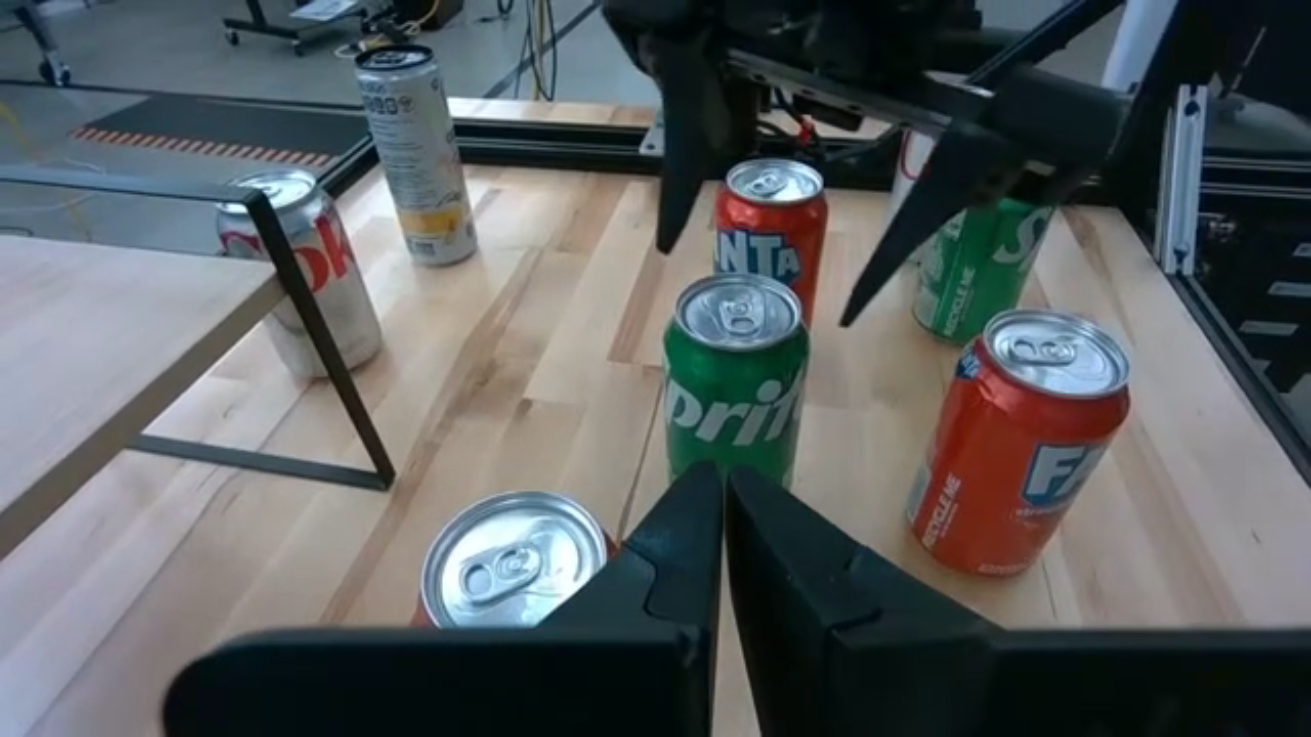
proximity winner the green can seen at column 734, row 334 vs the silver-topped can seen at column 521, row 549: silver-topped can
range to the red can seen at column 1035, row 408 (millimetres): 251
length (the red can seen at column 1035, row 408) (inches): 5
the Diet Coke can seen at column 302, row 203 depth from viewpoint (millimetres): 374
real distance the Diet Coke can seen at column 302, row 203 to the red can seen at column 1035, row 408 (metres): 0.38
